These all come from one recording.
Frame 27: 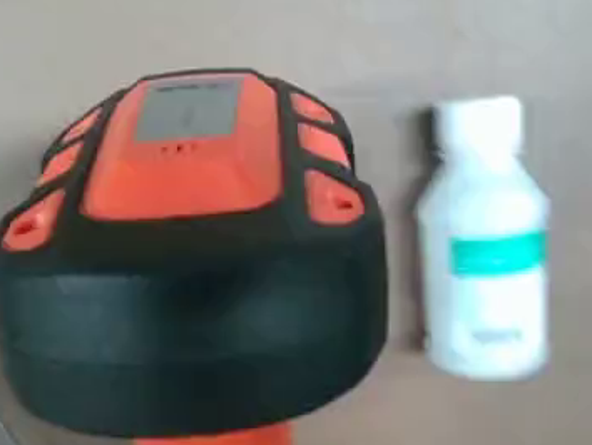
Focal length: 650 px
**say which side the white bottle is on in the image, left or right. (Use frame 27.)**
Right

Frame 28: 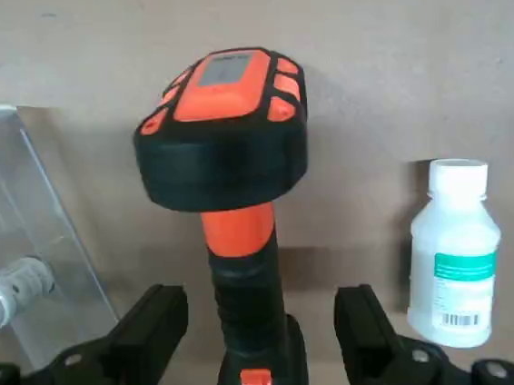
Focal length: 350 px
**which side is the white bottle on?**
Right

